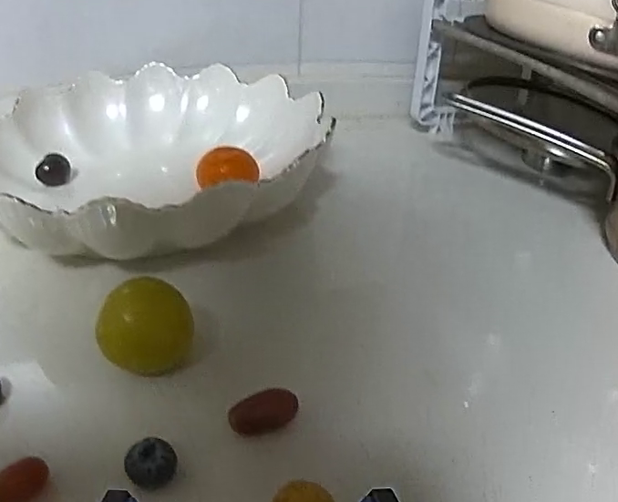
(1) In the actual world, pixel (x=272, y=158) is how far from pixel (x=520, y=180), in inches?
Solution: It's about 9.7in.
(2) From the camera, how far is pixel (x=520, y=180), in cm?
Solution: Its depth is about 52.2cm.
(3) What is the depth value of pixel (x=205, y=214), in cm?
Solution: Pixel (x=205, y=214) sits about 31.2cm away.
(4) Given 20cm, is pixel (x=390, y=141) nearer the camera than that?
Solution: nope
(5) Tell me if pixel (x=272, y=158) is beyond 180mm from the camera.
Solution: yep
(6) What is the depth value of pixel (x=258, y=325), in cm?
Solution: It's about 31.2cm away.
